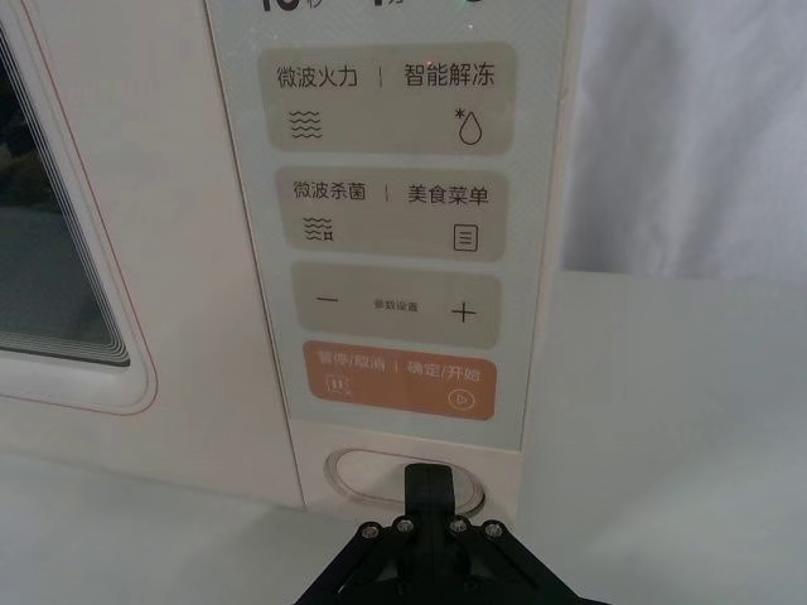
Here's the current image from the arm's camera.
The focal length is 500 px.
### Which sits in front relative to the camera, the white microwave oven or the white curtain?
The white microwave oven.

